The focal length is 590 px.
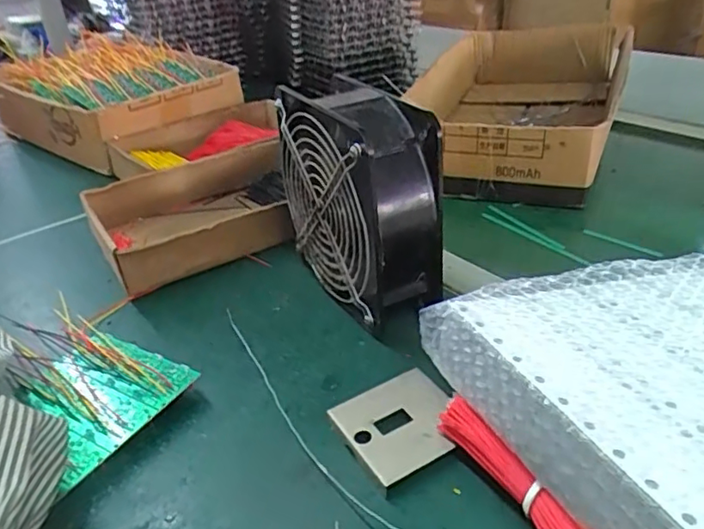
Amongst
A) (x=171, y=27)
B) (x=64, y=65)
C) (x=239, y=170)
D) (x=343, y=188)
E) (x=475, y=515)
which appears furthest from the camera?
(x=171, y=27)

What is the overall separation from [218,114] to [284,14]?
0.35 metres

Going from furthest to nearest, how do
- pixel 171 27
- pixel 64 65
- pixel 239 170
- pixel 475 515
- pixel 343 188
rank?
pixel 171 27
pixel 64 65
pixel 239 170
pixel 343 188
pixel 475 515

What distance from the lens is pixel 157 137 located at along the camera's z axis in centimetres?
73.6

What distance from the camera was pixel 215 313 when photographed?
45.0cm

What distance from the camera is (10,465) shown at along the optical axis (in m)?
0.26

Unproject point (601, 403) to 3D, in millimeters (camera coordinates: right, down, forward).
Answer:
(105, 59, 246)

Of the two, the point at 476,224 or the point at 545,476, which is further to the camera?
the point at 476,224

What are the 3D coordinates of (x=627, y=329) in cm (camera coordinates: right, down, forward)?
(14.5, 3.4, 30.8)

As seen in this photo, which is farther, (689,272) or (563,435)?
(689,272)

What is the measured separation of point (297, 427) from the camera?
342 mm

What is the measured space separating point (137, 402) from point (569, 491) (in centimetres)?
24.5

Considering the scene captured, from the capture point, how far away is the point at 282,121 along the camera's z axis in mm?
434

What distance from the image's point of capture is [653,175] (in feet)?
2.07

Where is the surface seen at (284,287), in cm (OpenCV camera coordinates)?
(-5.5, 1.9, 47.1)

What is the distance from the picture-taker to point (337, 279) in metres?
0.43

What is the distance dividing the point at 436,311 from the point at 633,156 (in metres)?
0.46

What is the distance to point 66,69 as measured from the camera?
0.85 m

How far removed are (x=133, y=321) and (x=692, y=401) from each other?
37.5 centimetres

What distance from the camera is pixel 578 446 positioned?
0.767 feet

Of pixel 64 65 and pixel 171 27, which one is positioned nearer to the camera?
pixel 64 65

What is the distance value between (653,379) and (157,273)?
0.37m

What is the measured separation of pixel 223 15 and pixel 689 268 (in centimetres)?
94.9
